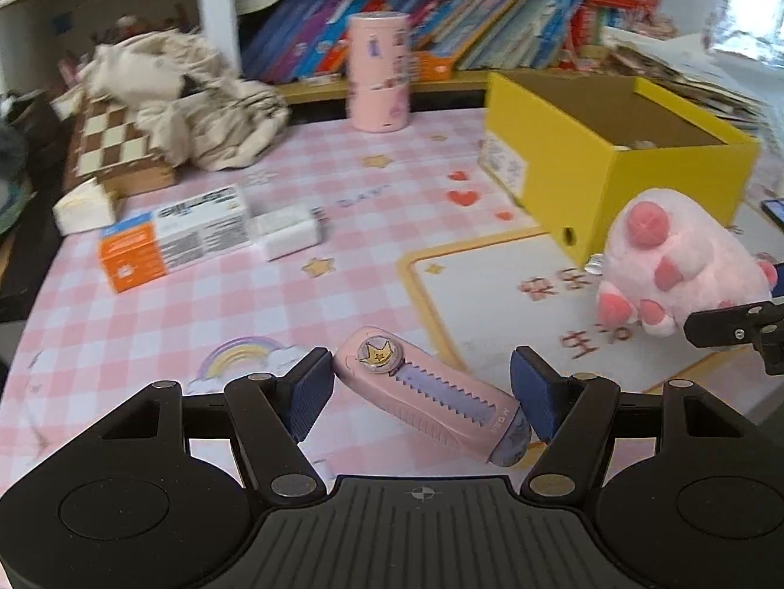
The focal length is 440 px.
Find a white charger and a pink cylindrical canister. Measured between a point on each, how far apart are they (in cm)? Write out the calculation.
White charger: pixel (289, 231), depth ≈ 36.8 cm
Pink cylindrical canister: pixel (378, 73), depth ≈ 54.7 cm
Gap across the image ≈ 22.3 cm
Depth gap = 54.7 - 36.8 = 17.9 cm
Distance = √(gap across the image² + depth gap²) = √(22.3² + 17.9²) = 28.6 cm
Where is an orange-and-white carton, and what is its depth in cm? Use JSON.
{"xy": [176, 231], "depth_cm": 33.7}
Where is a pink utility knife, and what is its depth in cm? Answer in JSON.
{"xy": [433, 400], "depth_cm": 13.4}
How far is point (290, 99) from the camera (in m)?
0.615
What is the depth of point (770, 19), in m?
1.149
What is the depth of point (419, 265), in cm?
37.6
